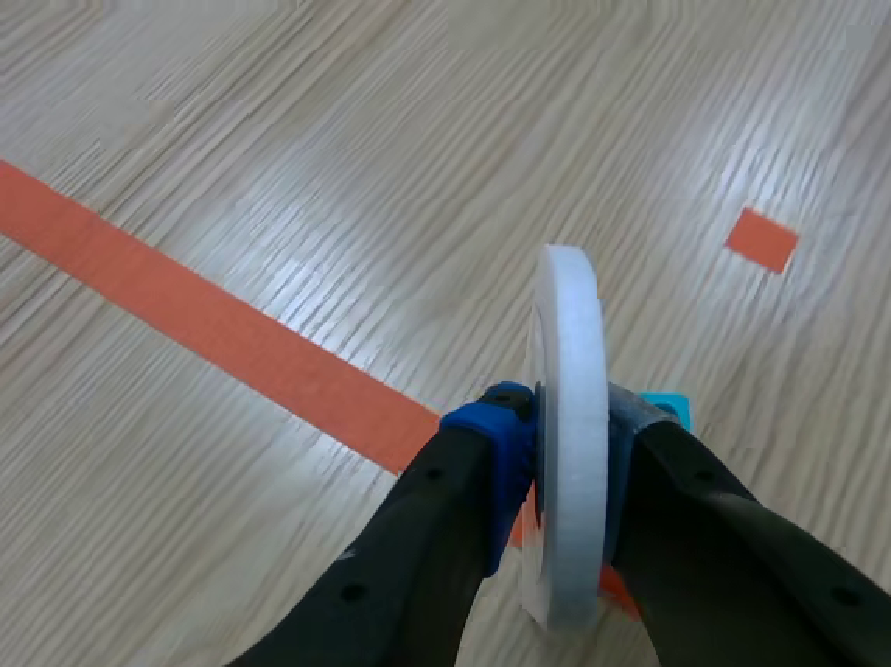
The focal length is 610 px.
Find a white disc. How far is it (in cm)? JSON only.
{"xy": [565, 540], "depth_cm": 10.8}
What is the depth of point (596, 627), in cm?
15.1
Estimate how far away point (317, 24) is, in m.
0.227
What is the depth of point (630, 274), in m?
0.191
